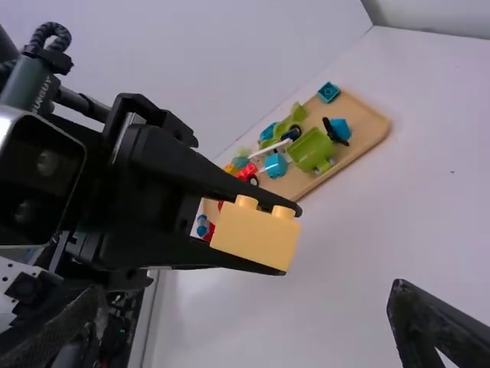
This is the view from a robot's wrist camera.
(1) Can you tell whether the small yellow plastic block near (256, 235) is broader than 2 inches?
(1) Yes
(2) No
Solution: (2)
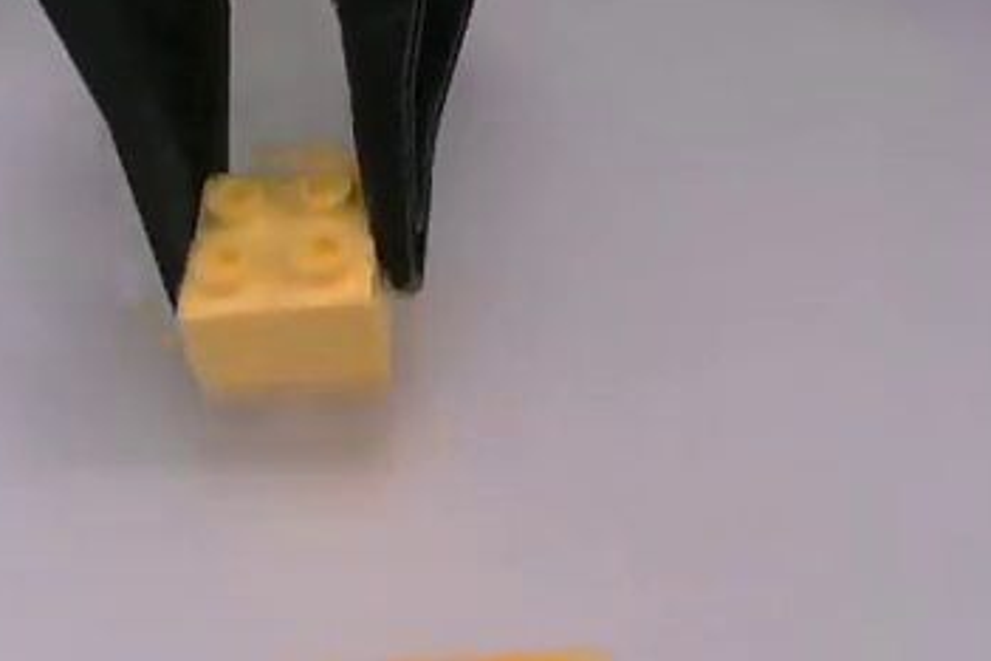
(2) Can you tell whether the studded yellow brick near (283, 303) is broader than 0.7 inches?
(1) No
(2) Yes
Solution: (2)
